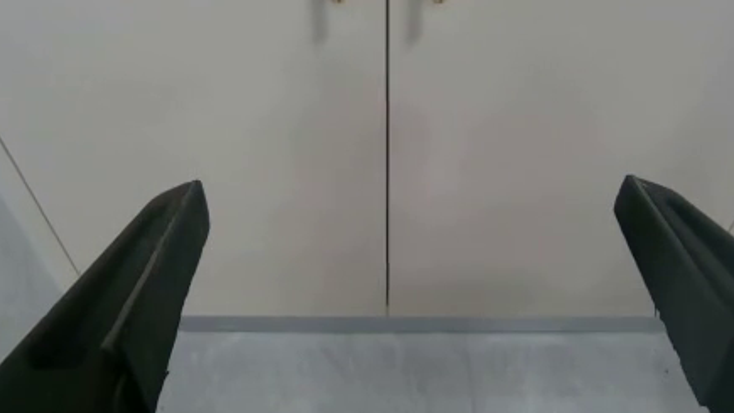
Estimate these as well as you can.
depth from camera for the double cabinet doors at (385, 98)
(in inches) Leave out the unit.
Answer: 20.1
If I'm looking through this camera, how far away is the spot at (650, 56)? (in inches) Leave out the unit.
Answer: 18.9
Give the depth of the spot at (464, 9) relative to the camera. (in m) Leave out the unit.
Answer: 0.452
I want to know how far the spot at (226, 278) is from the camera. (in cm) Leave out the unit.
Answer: 67.3
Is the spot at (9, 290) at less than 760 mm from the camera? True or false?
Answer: true
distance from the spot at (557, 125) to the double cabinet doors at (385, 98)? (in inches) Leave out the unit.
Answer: 6.6
